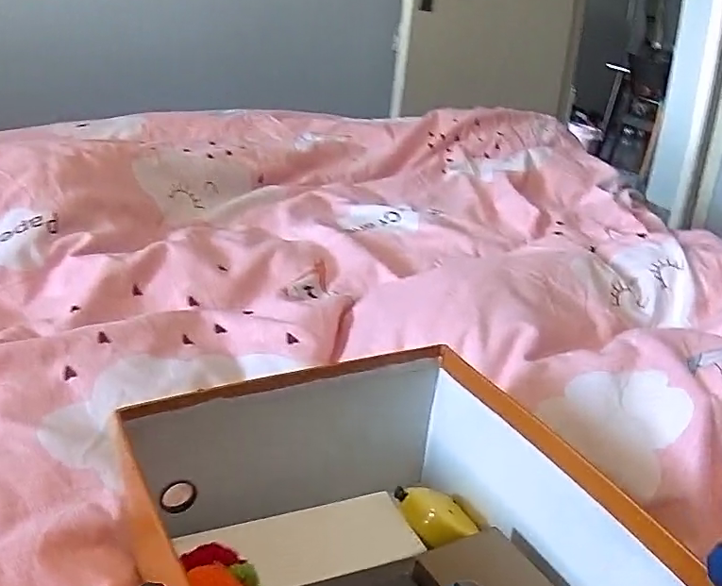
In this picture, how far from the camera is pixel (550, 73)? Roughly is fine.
From the lens, pixel (550, 73) is about 2.6 meters away.
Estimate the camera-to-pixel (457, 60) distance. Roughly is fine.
From the lens, pixel (457, 60) is about 2.3 meters away.
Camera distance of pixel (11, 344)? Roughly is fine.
The distance from the camera to pixel (11, 344) is 0.5 meters.
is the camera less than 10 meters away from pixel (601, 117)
Yes
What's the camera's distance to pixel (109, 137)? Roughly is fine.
Looking through the camera, pixel (109, 137) is about 1.1 meters away.
